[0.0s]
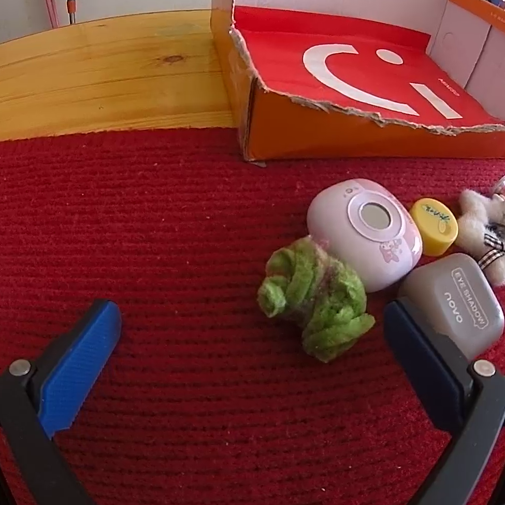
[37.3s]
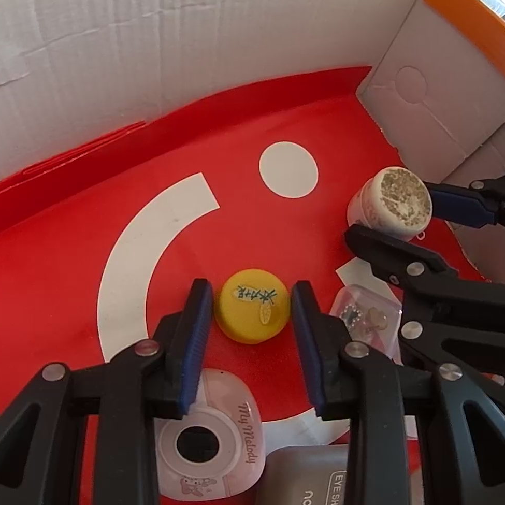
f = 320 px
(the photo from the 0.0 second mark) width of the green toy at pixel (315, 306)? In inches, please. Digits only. 1.1
